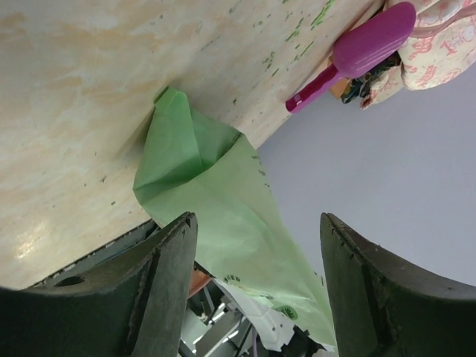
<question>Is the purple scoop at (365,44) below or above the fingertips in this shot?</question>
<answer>In the shot, the purple scoop at (365,44) is above the fingertips.</answer>
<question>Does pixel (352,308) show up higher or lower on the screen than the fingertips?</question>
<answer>In the photo, pixel (352,308) appears lower than the fingertips.</answer>
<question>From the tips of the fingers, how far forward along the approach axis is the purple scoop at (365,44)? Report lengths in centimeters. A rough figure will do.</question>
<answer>Still 32 cm.</answer>
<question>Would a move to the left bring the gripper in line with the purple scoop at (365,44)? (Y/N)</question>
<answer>N</answer>
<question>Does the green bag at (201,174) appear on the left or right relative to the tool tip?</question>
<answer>For the green bag at (201,174), it's left.</answer>
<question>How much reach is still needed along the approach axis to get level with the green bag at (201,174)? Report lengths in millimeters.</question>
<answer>57 mm more.</answer>
